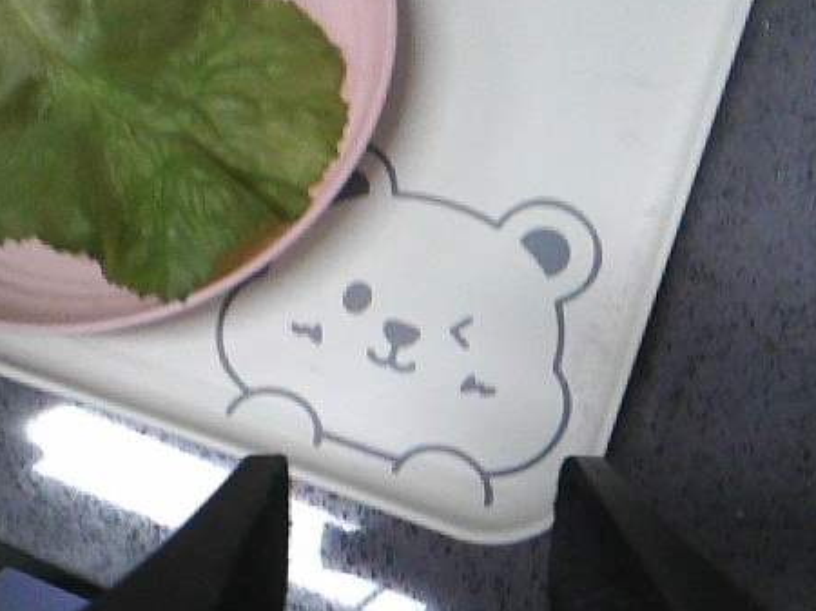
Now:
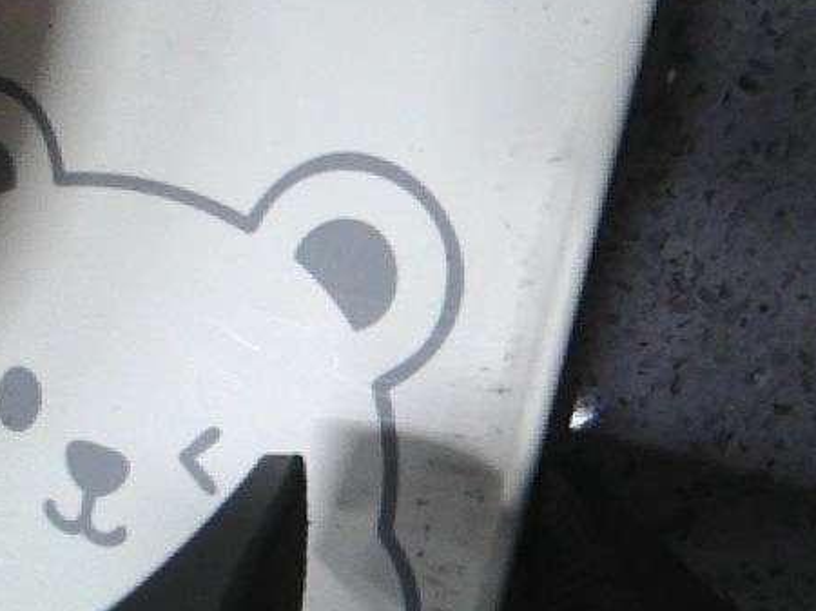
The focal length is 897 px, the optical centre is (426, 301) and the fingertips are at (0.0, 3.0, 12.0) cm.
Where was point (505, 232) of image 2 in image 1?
[623, 242]
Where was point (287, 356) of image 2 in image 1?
[511, 286]
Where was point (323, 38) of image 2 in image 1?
[541, 147]
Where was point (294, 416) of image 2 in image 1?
[512, 313]
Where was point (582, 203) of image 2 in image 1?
[666, 231]
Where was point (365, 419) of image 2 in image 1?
[549, 317]
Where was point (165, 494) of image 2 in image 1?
[440, 347]
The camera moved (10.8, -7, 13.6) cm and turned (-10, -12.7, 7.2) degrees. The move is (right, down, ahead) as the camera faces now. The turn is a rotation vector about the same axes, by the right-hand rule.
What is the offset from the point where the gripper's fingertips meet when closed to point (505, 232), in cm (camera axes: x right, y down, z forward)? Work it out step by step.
Same point in image 1: (623, 242)
Lens distortion: small
With the camera's turn undone = (623, 242) rotated by (10, 12.7, -7.2) degrees = (835, 29)
Shift in x = 835 - 505 = 330 px
Pixels from centre = 835 - 426 = 409 px
Depth = (focal length * move right - pixels from centre * move ahead) / shift = (897 * 10.8 - 409 * 13.6) / 330 = (9687.6 - 5562.4) / 330 = 4125.2 / 330 = 12.5 cm
Right of the camera = (x - centre x) * depth / focal length = (505 - 426) * 12.5 / 897 = 1.1 cm
Down from the camera = (y - centre y) * depth / focal length = (232 - 301) * 12.5 / 897 = -1.0 cm
From the fingertips = (right, down, depth) - fingertips = (1.1, -1.0, 12.5) - (0.0, 3.0, 12.0) = (1.1, -4.0, 0.5) cm
Between the fingers? no
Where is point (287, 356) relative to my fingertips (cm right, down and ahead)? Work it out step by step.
Same point in image 1: (511, 286)
Lens distortion: small
With the camera's turn undone = (511, 286) rotated by (10, 12.7, -7.2) degrees = (710, 98)
Shift in x = 710 - 287 = 423 px
Pixels from centre = 710 - 426 = 284 px
Depth = (focal length * move right - pixels from centre * move ahead) / shift = (897 * 10.8 - 284 * 13.6) / 423 = (9687.6 - 3862.4) / 423 = 5825.2 / 423 = 13.8 cm
Right of the camera = (x - centre x) * depth / focal length = (287 - 426) * 13.8 / 897 = -2.1 cm
Down from the camera = (y - centre y) * depth / focal length = (356 - 301) * 13.8 / 897 = 0.8 cm
From the fingertips = (right, down, depth) - fingertips = (-2.1, 0.8, 13.8) - (0.0, 3.0, 12.0) = (-2.1, -2.2, 1.8) cm
Between the fingers? no
